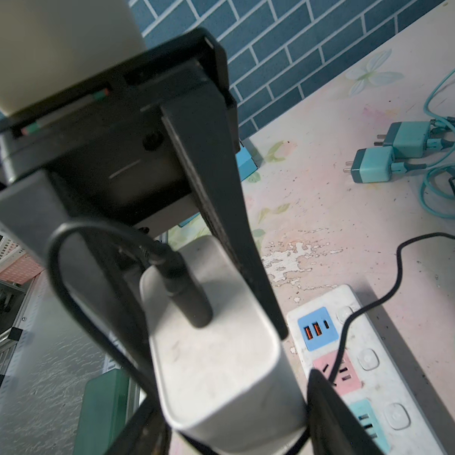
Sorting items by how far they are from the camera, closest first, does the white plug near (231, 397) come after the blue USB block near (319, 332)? no
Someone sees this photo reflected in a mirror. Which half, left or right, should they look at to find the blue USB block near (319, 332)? left
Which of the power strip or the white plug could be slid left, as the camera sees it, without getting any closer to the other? the white plug
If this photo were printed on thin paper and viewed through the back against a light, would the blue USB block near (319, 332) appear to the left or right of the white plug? left
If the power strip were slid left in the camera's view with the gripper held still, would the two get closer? yes
